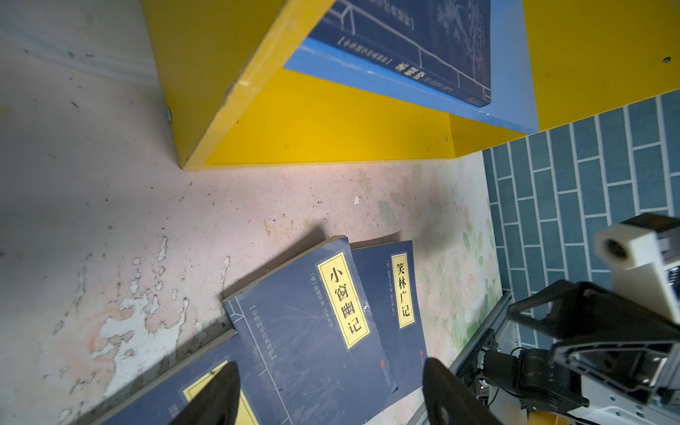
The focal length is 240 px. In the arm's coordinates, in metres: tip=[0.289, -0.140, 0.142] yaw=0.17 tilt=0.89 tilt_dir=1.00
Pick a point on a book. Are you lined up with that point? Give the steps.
Book: at (301, 316)
Spot straight below the gripper: (222, 319)
Error right in the image ≈ 0.064 m
Error up in the image ≈ -0.003 m
Image right, in the arm's axes = (cos(yaw), sin(yaw)) = (cos(0.17), sin(0.17)) = (0.986, 0.169)
Image up, in the arm's axes = (-sin(yaw), cos(yaw)) = (-0.169, 0.986)
Move = error right × image right + error up × image up = 0.064 × (0.986, 0.169) + (-0.003) × (-0.169, 0.986) = (0.064, 0.008) m
New position = tip + move = (0.289, -0.140) + (0.064, 0.008) = (0.353, -0.132) m
Length of the move = √(0.064² + 0.008²) = 0.064 m
Lined up (within 0.02 m)? 0.064 ≥ 0.02, so no
